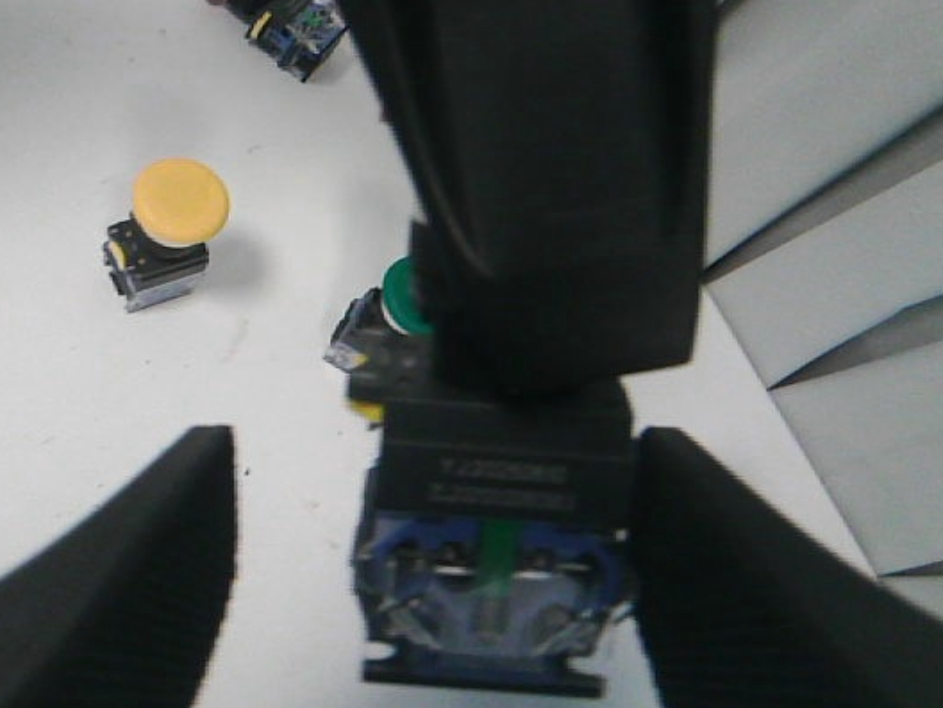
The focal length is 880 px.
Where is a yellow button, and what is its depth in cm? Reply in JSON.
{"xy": [181, 204], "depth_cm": 35.2}
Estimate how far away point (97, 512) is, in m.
0.09
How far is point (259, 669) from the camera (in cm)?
36.8
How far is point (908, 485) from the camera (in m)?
0.49
